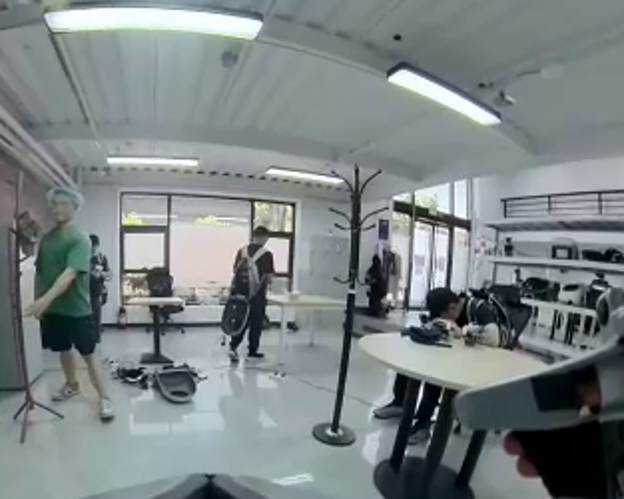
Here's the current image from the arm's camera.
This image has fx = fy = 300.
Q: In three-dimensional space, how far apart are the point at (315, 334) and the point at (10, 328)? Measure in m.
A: About 4.58 m.
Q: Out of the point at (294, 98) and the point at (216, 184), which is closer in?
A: The point at (294, 98).
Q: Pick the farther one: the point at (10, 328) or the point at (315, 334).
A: The point at (315, 334).
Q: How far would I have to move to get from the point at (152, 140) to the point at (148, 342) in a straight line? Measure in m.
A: About 2.72 m.
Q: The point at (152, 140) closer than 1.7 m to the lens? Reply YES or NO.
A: NO.
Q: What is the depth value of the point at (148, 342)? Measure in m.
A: About 3.70 m.
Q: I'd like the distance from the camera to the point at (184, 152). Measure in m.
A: About 4.21 m.
